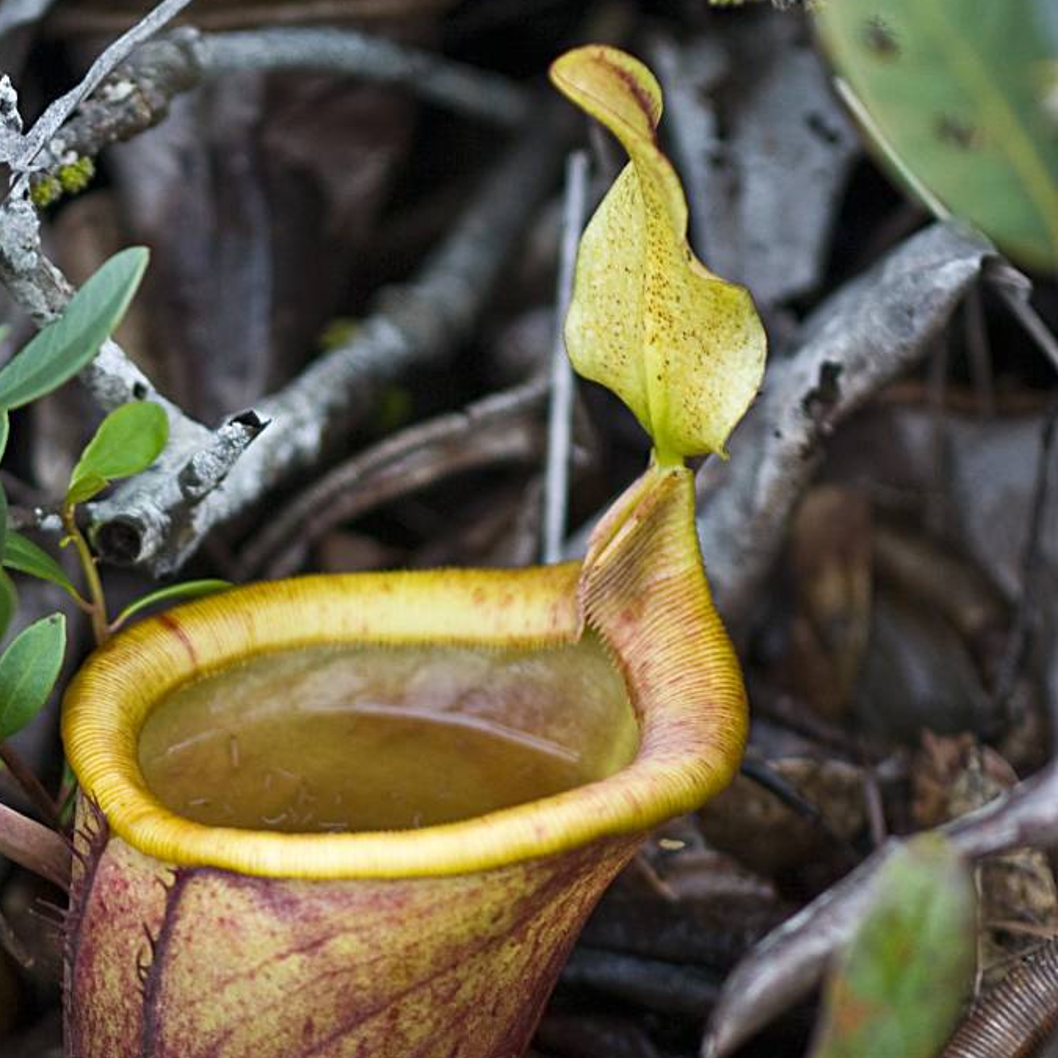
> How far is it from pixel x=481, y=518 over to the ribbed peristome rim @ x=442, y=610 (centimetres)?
around 8.2 cm
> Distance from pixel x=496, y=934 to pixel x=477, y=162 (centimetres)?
around 19.2 cm
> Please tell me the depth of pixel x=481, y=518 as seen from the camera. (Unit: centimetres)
around 37.0 cm
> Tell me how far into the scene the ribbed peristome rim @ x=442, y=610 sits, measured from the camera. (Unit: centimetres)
around 28.9 cm
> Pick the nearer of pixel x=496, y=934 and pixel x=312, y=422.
pixel x=496, y=934
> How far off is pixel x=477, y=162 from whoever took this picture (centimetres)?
around 40.5 cm
